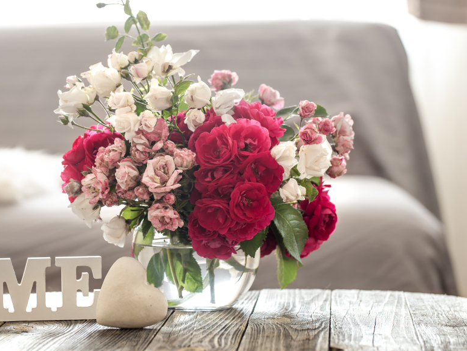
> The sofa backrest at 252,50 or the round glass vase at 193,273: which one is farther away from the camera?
the sofa backrest
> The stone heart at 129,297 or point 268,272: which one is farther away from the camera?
point 268,272
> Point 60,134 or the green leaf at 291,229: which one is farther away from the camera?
point 60,134
